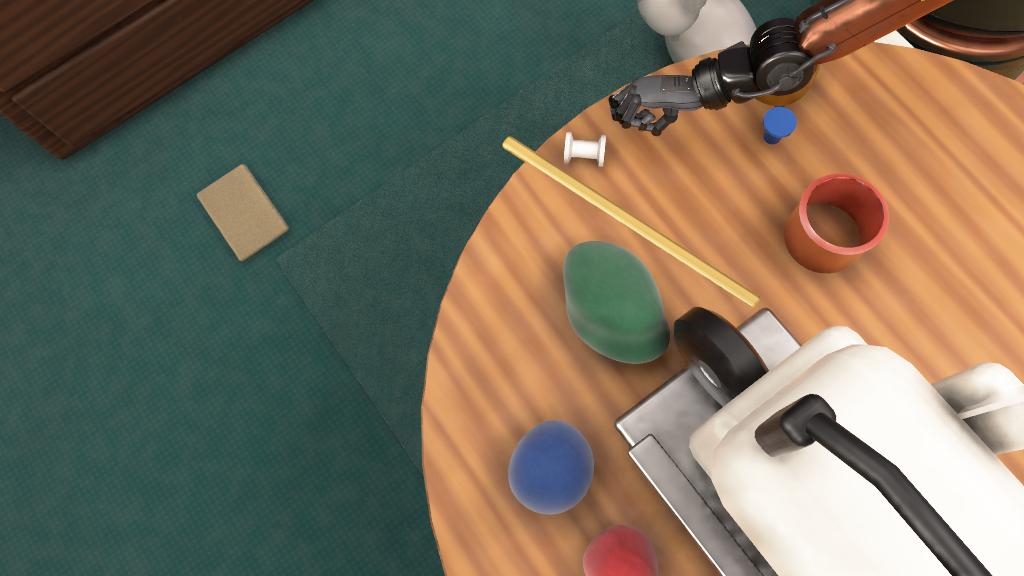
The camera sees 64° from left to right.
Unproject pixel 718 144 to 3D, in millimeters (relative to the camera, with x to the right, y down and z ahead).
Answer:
(291, -203, 1152)

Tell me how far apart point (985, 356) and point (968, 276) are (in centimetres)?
10.8

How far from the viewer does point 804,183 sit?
112.8cm

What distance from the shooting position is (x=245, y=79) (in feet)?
6.875

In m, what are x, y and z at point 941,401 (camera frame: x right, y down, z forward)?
(0.373, 0.099, 0.710)

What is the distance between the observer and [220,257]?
6.417 feet

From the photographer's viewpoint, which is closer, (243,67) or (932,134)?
(932,134)

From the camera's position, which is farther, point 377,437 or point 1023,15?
point 377,437

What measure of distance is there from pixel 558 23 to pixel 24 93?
1252 mm

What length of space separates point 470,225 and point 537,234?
0.824 meters

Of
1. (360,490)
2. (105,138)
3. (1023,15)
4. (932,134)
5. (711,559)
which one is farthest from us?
(105,138)

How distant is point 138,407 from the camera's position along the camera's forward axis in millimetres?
1860

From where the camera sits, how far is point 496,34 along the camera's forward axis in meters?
2.093

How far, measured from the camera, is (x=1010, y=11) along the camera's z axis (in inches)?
53.40

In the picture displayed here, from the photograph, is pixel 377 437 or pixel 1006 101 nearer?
pixel 1006 101

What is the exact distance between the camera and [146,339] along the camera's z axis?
1906mm

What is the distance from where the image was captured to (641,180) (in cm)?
114.3

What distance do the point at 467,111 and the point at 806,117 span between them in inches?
41.02

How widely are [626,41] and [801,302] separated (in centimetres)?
117.4

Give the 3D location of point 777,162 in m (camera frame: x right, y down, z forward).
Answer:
(0.371, -0.175, 1.140)

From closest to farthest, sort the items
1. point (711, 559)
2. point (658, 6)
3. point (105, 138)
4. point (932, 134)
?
point (711, 559)
point (932, 134)
point (658, 6)
point (105, 138)

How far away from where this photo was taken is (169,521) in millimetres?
1782

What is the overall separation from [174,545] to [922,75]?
1.683 metres
